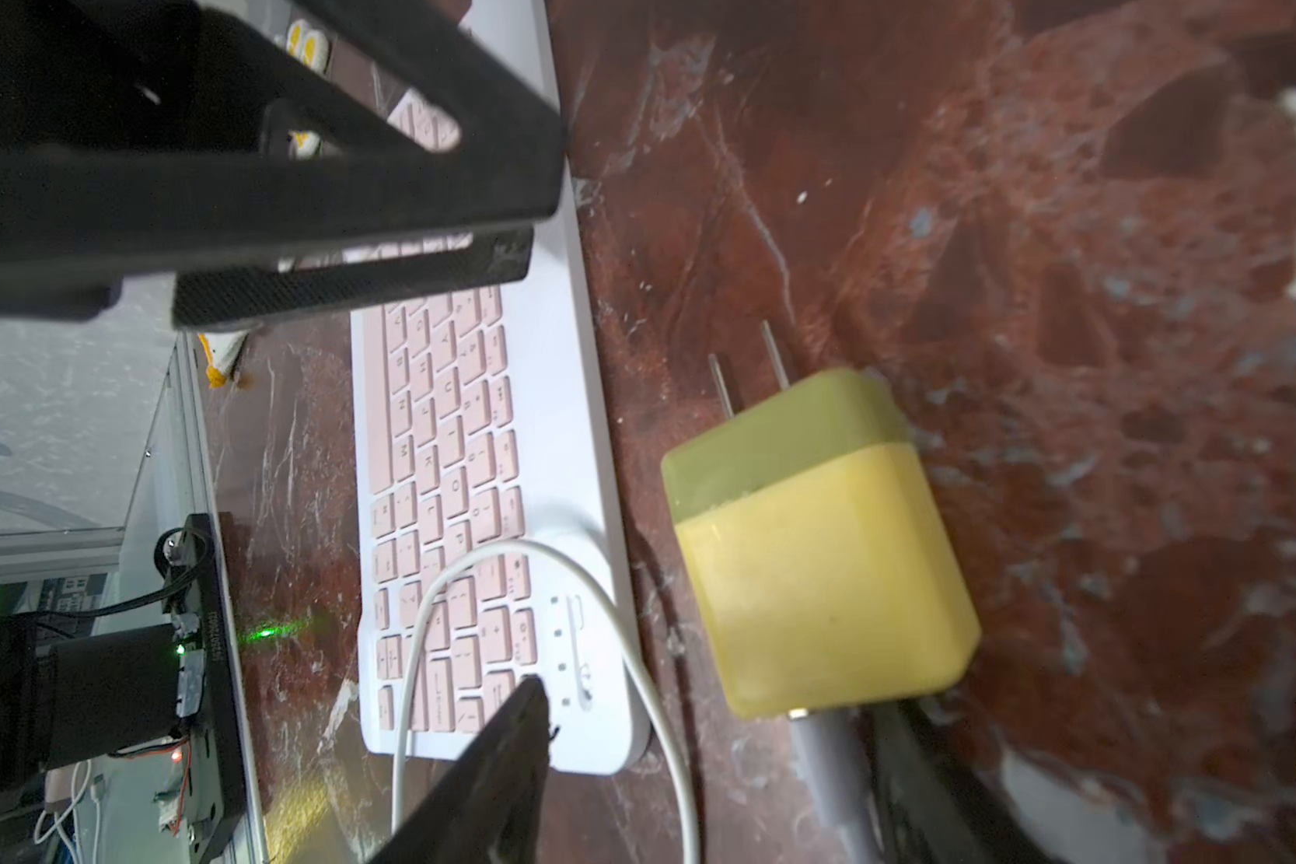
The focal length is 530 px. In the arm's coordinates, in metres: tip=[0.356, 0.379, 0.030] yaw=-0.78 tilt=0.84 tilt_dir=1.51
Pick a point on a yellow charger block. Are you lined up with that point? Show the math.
Yellow charger block: at (838, 616)
Where the gripper would land if lowered vertically: (765, 666)
Error right in the image ≈ 0.027 m
Error up in the image ≈ 0.018 m
Image right, in the arm's axes = (cos(yaw), sin(yaw)) = (cos(-0.78), sin(-0.78)) = (0.711, -0.703)
Image up, in the arm's axes = (-sin(yaw), cos(yaw)) = (0.703, 0.711)
Move = error right · image right + error up · image up = 0.027 · (0.711, -0.703) + 0.018 · (0.703, 0.711) = (0.032, -0.006) m
Target = tip + move = (0.356, 0.379) + (0.032, -0.006) = (0.388, 0.373) m
Distance to move = √(0.032² + (-0.006)²) = 0.033 m
Lined up (within 0.02 m)? 0.033 ≥ 0.02, so no
